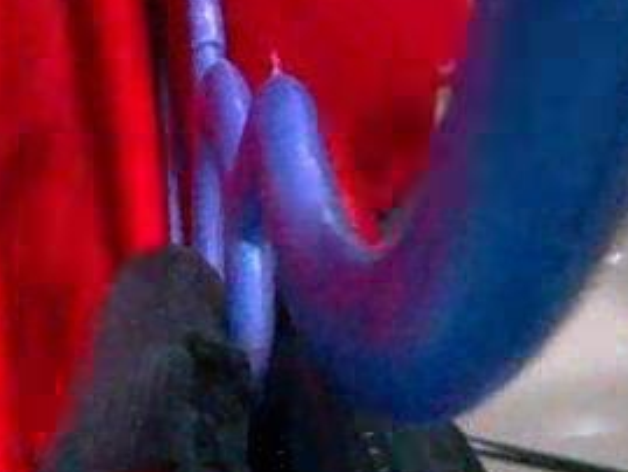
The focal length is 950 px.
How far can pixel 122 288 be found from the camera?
0.076 meters

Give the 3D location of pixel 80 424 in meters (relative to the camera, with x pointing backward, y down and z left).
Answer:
(-0.064, 0.013, 0.017)

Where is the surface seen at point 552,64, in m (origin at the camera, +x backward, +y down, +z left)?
(-0.059, -0.010, -0.014)

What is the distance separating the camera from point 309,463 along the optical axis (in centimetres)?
6.7

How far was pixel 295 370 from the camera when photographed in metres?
0.073

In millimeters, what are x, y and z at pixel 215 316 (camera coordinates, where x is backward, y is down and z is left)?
(-72, 6, 8)

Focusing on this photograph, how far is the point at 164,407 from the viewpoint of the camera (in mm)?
62

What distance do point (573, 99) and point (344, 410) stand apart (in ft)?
0.086

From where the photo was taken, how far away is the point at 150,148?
0.131 meters

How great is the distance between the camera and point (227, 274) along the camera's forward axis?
8.2 cm

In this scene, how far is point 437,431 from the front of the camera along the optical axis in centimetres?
6.8

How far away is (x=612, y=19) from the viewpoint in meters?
0.058

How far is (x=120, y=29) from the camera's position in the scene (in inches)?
5.25
